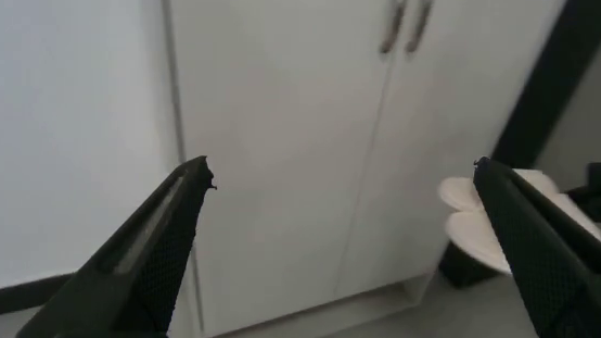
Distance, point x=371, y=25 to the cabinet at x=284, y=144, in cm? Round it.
approx. 16cm
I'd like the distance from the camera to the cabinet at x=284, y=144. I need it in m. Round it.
approx. 0.41m
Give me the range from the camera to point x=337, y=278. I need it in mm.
approx. 631mm
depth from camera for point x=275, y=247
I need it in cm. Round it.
approx. 50cm
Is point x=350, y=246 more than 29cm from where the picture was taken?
yes
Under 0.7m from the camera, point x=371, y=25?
yes
